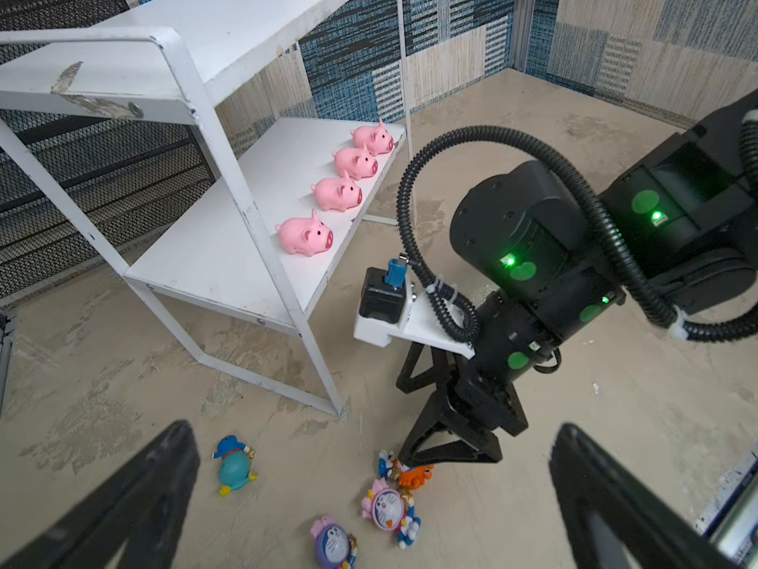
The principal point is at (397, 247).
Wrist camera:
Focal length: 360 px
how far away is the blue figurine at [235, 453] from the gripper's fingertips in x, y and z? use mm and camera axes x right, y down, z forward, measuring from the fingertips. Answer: (-144, 150, 265)
